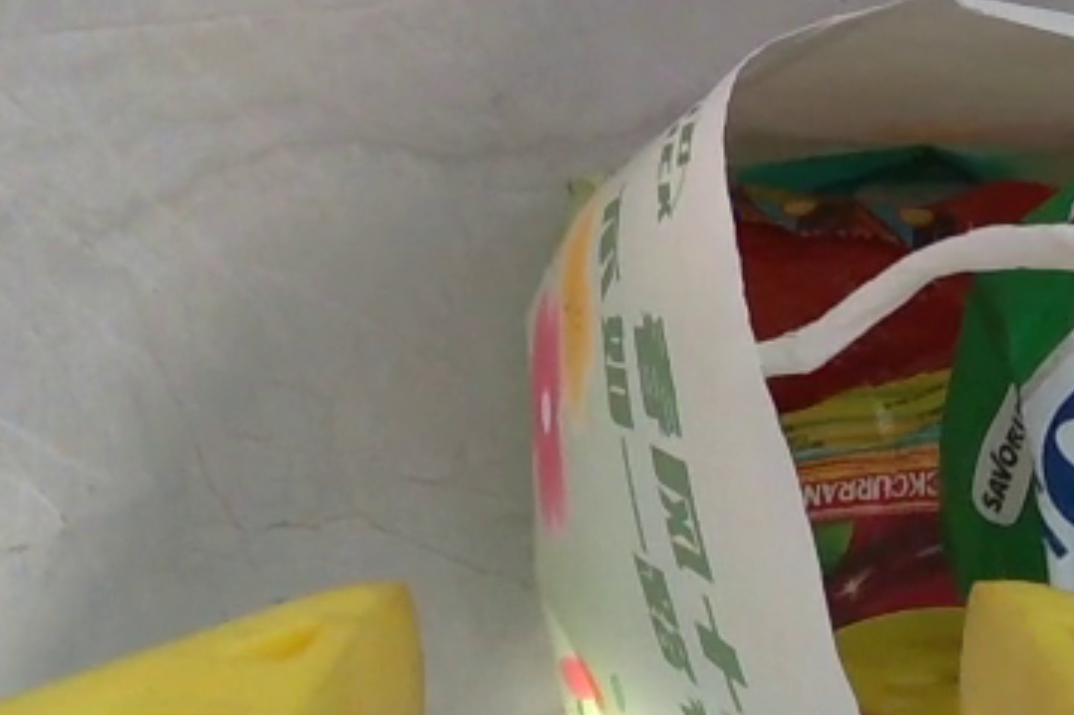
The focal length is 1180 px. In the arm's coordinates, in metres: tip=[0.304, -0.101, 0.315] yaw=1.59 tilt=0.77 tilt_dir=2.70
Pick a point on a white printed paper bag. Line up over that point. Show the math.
White printed paper bag: at (695, 459)
Going straight down, the gripper lands at: (306, 512)
Offset right in the picture ≈ 0.028 m
Offset up in the picture ≈ 0.014 m
Picture right, in the arm's axes = (cos(yaw), sin(yaw)) = (cos(1.59), sin(1.59)) = (-0.019, 1.000)
Picture up, in the arm's axes = (-sin(yaw), cos(yaw)) = (-1.000, -0.019)
Move = offset right · picture right + offset up · picture up = 0.028 · (-0.019, 1.000) + 0.014 · (-1.000, -0.019) = (-0.015, 0.028) m
Goal = tip + move = (0.304, -0.101) + (-0.015, 0.028) = (0.289, -0.073) m
Length of the move = √((-0.015)² + 0.028²) = 0.032 m
Lined up already (within 0.02 m)? 0.032 ≥ 0.02, so no
